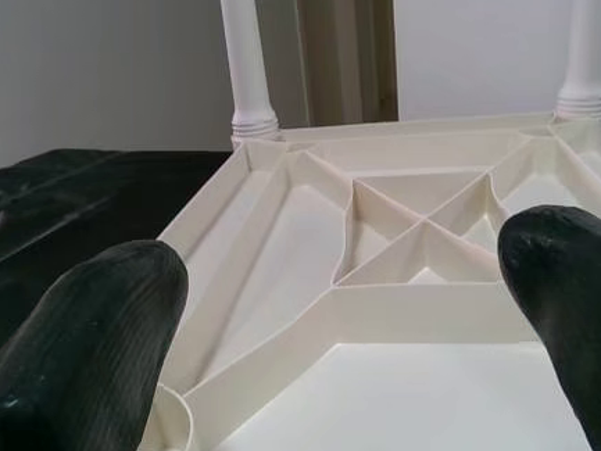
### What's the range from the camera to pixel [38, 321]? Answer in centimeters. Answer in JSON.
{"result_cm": 6.8}

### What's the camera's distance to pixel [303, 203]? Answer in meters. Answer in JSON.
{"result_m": 0.469}

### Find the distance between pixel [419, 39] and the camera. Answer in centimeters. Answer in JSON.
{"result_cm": 62.1}

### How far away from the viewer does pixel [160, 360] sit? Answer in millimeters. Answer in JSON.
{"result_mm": 88}

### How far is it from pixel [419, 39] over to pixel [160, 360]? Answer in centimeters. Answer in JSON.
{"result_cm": 60.1}

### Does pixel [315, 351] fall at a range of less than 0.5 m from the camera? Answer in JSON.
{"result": true}

